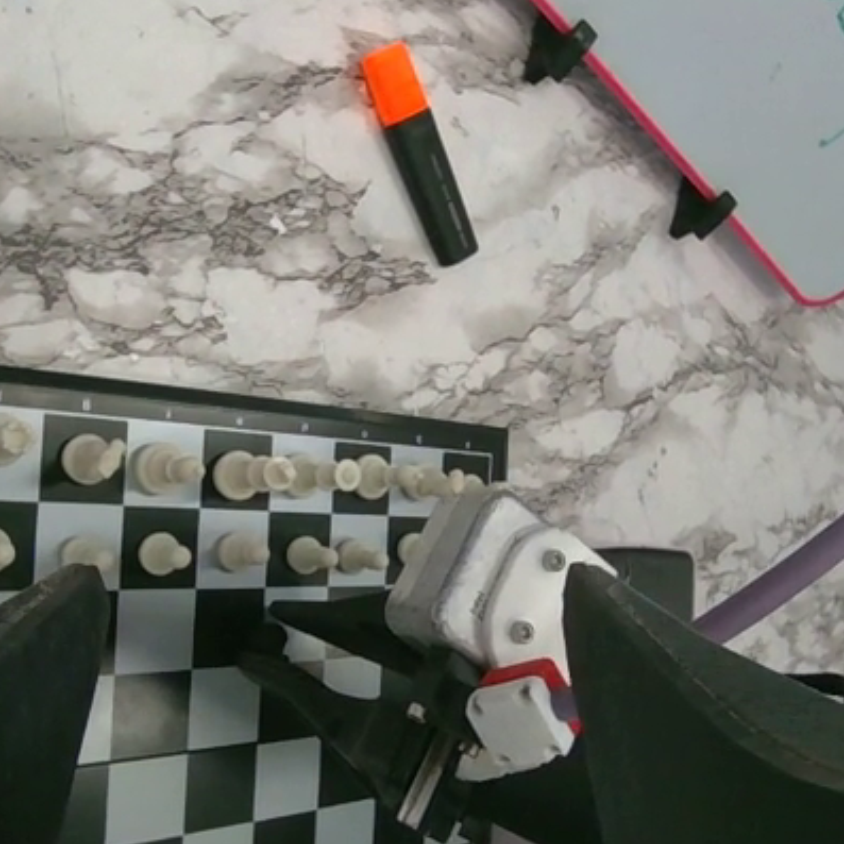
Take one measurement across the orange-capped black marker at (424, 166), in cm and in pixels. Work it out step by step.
Physical size ~ 10.3 cm
Edges: (379, 48), (460, 259)
Size in the image = sqrt((460 - 379)**2 + (259 - 48)**2) = 226 px
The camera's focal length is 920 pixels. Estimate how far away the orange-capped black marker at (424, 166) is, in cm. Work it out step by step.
Depth = focal length * physical size / size in the image = 920 * 10.3 / 226 = 41.9 cm
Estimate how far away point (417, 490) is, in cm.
41.9
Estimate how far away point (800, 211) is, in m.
0.58
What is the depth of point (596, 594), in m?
0.13
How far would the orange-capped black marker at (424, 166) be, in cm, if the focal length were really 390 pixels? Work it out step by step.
Depth = focal length * physical size / size in the image = 390 * 10.3 / 226 = 17.8 cm
